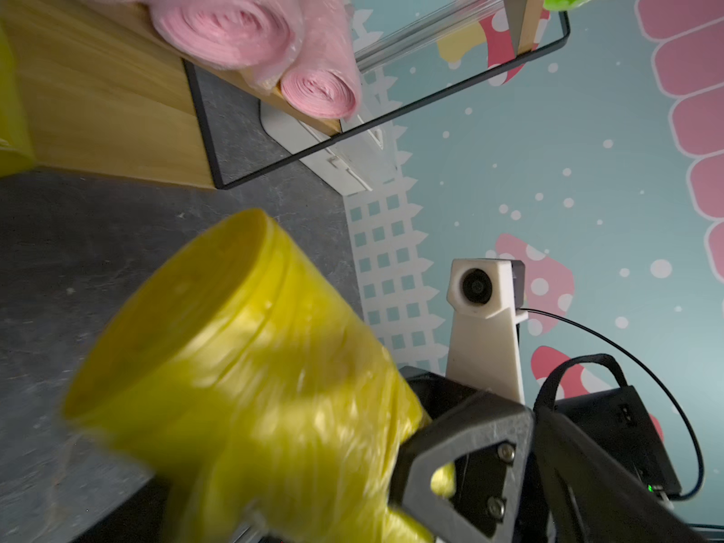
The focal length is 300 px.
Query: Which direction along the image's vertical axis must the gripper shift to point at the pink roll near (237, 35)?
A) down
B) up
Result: B
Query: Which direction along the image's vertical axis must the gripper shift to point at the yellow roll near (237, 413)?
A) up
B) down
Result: A
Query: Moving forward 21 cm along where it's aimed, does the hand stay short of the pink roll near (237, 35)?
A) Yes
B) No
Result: B
